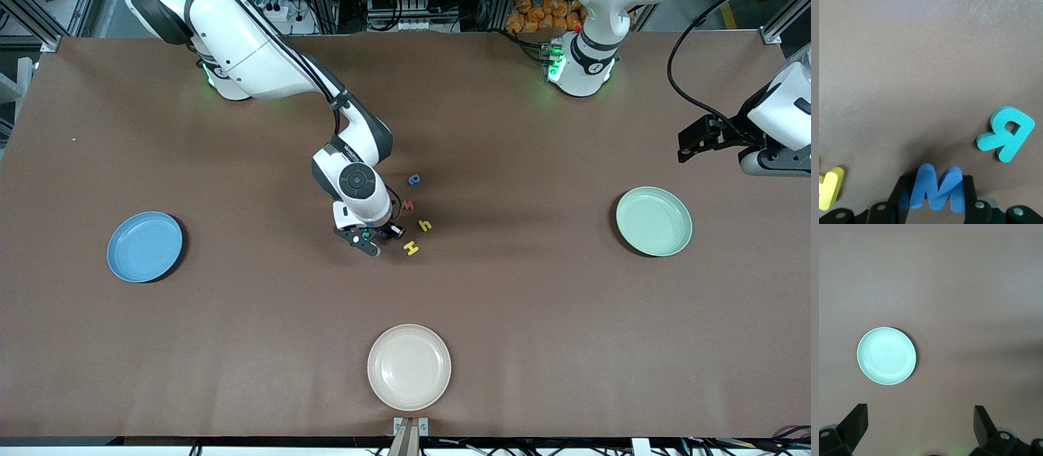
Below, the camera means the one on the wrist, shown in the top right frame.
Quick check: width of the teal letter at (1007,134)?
about 0.025m
